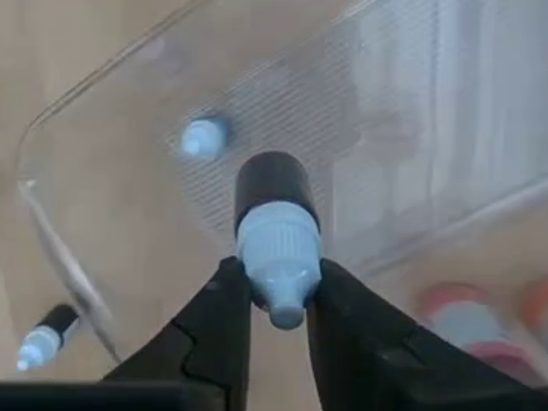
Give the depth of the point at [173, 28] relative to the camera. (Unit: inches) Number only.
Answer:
9.3
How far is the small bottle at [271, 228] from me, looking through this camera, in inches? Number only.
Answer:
3.9
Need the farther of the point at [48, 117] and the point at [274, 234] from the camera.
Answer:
point at [48, 117]
